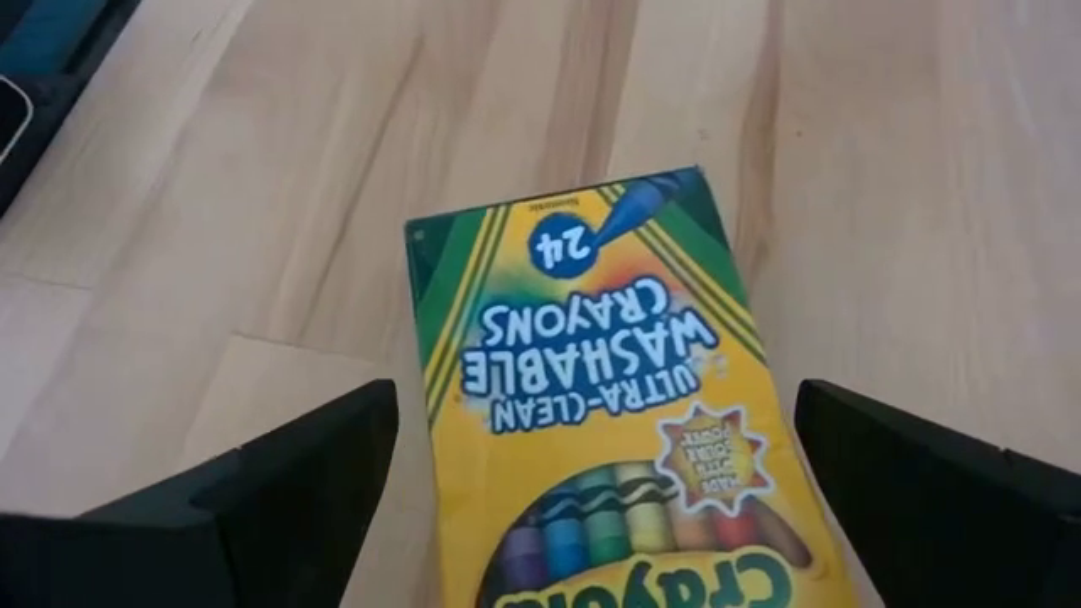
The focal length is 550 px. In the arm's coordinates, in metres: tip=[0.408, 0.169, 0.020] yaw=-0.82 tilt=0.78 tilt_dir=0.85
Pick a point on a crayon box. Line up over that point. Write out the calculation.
Crayon box: at (629, 499)
Where the gripper would land: (597, 400)
Gap right in the picture ≈ 0.006 m
Gap up in the picture ≈ -0.019 m
Picture right, in the arm's axes = (cos(yaw), sin(yaw)) = (cos(-0.82), sin(-0.82)) = (0.682, -0.731)
Picture up, in the arm's axes = (-sin(yaw), cos(yaw)) = (0.731, 0.682)
Move = gap right × picture right + gap up × picture up = 0.006 × (0.682, -0.731) + (-0.019) × (0.731, 0.682) = (-0.010, -0.017) m
Target = tip + move = (0.408, 0.169) + (-0.010, -0.017) = (0.398, 0.152) m
Distance to move = √((-0.010)² + (-0.017)²) = 0.01972 m
Lined up to begin with (within 0.02 m)? 0.01972 < 0.02, so yes
